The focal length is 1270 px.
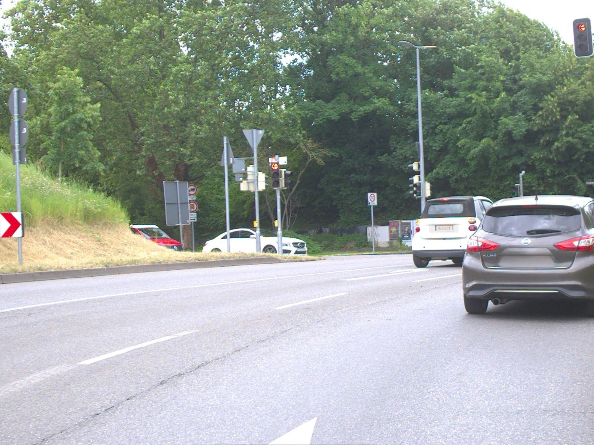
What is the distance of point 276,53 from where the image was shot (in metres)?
64.2

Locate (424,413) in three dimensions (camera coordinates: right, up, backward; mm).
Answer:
(932, -1382, -9288)

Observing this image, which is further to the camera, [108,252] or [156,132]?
[156,132]

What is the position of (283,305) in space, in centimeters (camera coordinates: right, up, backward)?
(-19, -117, -1816)

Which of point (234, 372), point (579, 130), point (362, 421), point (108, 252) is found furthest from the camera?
point (579, 130)

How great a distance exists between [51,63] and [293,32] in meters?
12.3

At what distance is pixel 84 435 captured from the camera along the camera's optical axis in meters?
8.29

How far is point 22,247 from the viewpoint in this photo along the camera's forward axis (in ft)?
95.2

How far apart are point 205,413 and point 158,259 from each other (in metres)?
20.6

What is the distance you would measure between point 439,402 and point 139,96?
57586mm

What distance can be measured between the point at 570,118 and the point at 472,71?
225 inches

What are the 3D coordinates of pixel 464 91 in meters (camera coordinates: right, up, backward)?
(8.81, 6.81, -66.71)

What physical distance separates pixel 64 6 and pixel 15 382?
56649 mm

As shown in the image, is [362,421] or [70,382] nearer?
[362,421]

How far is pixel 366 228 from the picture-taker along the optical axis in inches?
2745

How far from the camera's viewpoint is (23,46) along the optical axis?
2543 inches

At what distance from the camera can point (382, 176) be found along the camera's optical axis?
68797 millimetres

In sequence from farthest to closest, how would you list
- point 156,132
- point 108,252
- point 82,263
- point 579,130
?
1. point 156,132
2. point 579,130
3. point 108,252
4. point 82,263

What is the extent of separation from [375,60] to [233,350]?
54.9 meters

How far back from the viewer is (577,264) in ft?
49.2

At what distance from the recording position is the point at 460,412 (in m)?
9.28

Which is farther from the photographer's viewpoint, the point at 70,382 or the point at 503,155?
the point at 503,155

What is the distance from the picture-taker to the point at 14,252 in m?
28.4
